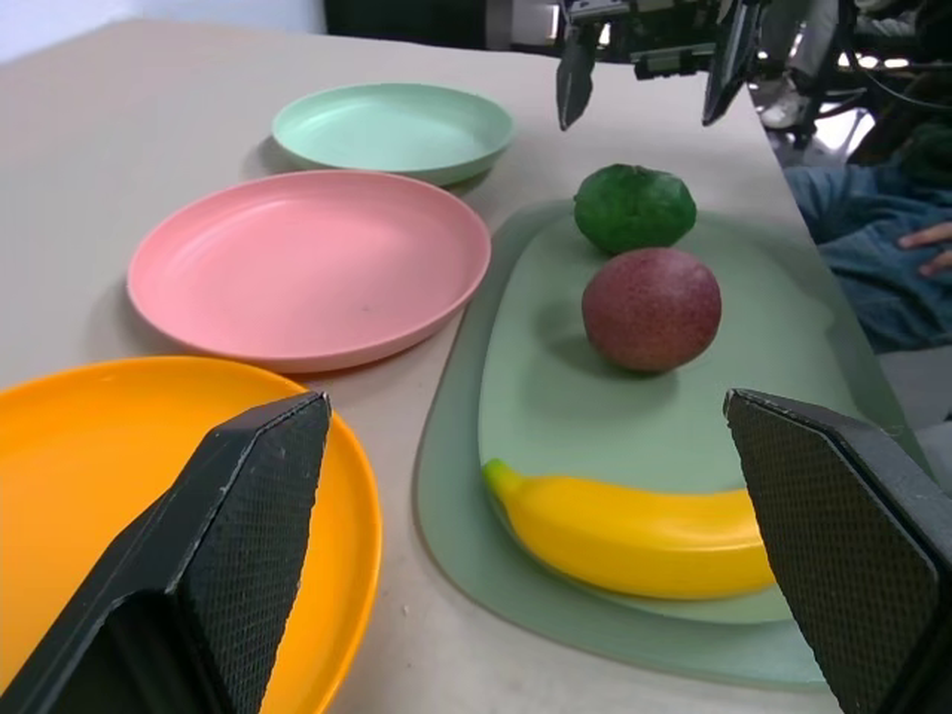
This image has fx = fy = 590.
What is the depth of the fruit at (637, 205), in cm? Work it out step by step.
True span ≈ 6.8 cm
Endpoints: (574, 215), (692, 198)
Apparent span = sqrt((692 - 574)^2 + (215 - 198)^2) = 119 px
Depth = focal length * true span / apparent span = 590 * 6.8 / 119 = 33.7 cm
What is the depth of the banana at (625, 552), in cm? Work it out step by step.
True span ≈ 3.3 cm
Endpoints: (621, 592), (633, 489)
Apparent span = sqrt((633 - 621)^2 + (592 - 489)^2) = 104 px
Depth = focal length * true span / apparent span = 590 * 3.3 / 104 = 18.7 cm
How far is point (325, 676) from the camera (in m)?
0.17
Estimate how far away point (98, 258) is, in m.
0.35
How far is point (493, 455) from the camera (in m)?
0.24
